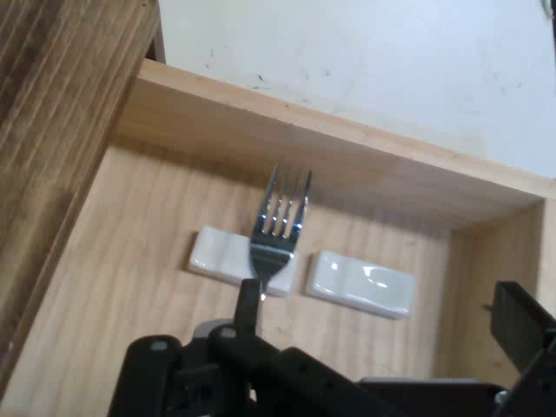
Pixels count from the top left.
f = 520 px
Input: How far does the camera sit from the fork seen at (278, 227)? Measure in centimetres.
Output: 39.1 cm
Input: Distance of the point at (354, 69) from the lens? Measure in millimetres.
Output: 477 mm
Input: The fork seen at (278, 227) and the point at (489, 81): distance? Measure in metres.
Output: 0.258 m
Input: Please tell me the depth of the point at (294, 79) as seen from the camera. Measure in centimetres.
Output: 46.4 cm
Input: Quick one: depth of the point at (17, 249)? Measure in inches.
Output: 10.3 in
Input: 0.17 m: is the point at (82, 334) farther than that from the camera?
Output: yes
